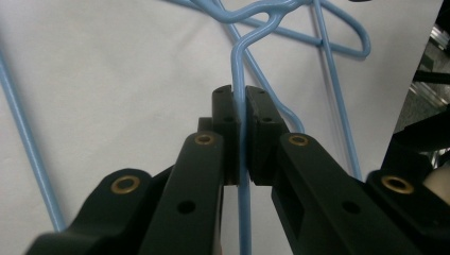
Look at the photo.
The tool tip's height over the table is 0.028 m.
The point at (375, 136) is 0.000 m above the table.
